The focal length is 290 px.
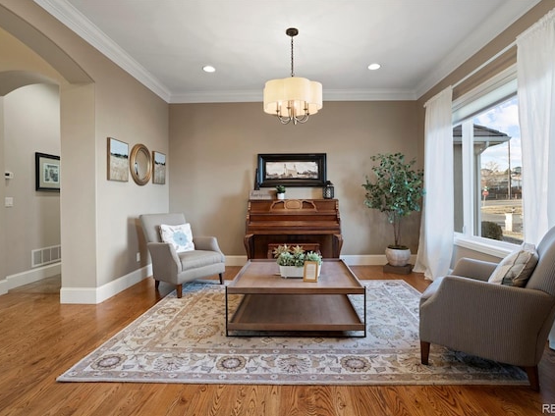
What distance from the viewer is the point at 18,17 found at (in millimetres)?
2302

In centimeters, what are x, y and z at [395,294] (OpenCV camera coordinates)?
(131, 96, 318)

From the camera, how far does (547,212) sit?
203 cm

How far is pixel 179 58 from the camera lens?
11.8ft

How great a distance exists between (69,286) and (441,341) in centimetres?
347

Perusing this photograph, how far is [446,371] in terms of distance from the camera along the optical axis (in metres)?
1.74

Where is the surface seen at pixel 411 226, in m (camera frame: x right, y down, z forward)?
(2.15, 0.29, 4.60)

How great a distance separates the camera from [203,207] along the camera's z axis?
4.86 m

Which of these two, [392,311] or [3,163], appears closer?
[392,311]

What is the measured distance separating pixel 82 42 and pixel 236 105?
2.21 metres

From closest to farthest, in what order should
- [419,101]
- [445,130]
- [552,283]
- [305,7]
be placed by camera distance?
[552,283] < [305,7] < [445,130] < [419,101]

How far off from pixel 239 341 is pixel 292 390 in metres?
0.67

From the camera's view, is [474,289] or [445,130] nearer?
[474,289]

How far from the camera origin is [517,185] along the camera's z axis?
9.10ft

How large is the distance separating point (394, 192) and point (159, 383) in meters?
3.59

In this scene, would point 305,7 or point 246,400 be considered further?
point 305,7

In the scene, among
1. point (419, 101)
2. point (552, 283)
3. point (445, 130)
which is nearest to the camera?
point (552, 283)

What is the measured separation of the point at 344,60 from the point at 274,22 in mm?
1137

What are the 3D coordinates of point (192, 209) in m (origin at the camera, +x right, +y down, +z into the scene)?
(-1.38, 0.02, 4.87)

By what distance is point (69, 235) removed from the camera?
10.4 feet

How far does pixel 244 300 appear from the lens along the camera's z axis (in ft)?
9.16

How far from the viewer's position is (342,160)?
469cm

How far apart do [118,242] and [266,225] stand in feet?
6.12
